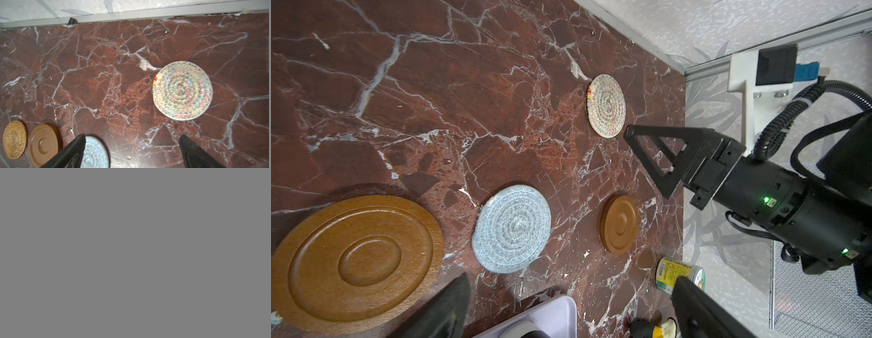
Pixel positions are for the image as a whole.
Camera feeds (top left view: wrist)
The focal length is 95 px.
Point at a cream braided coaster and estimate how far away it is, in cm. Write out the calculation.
Location: (182, 90)
Edges: (180, 61), (184, 120)
Size in the image = √((184 − 180)² + (120 − 61)²) = 59 px
True size ≈ 10.7 cm
Distance from the camera = focal length × true size ÷ size in the image = 95 × 10.7 ÷ 59 = 17.2 cm
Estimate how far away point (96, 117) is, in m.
0.232
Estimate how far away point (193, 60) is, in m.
0.188
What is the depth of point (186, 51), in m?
0.193
